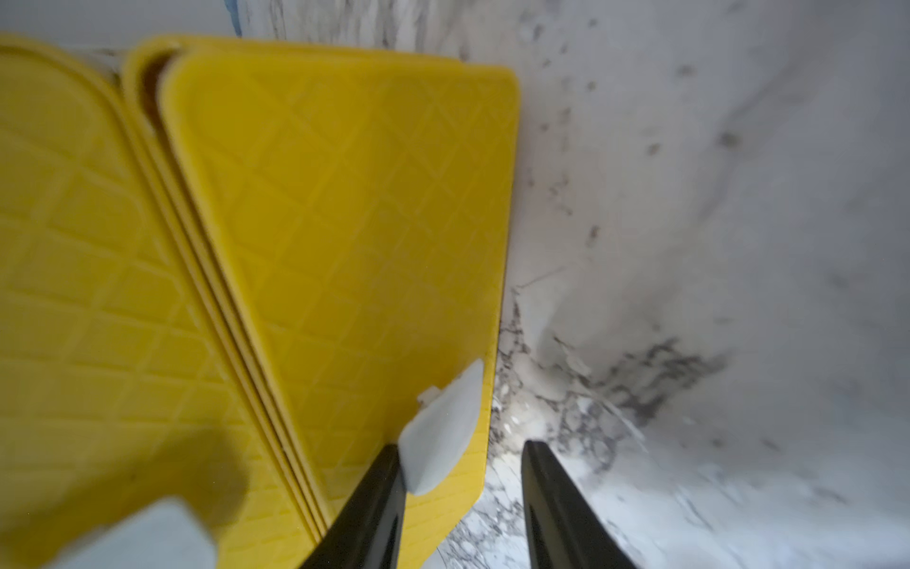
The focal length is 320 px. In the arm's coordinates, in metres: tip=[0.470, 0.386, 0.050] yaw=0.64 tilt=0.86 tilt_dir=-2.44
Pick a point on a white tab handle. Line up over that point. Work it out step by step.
White tab handle: at (442, 434)
Where the gripper would land: (540, 393)
Gap right in the image ≈ -0.010 m
Gap up in the image ≈ 0.002 m
Image right, in the arm's axes = (cos(yaw), sin(yaw)) = (cos(0.64), sin(0.64)) = (0.802, 0.597)
Image up, in the arm's axes = (-sin(yaw), cos(yaw)) = (-0.597, 0.802)
Move = gap right × image right + gap up × image up = -0.010 × (0.802, 0.597) + 0.002 × (-0.597, 0.802) = (-0.009, -0.004) m
Goal = tip + move = (0.470, 0.386) + (-0.009, -0.004) = (0.461, 0.382) m
Length of the move = √((-0.009)² + (-0.004)²) = 0.010 m
Lined up before moving (within 0.02 m)? 0.010 < 0.02, so yes
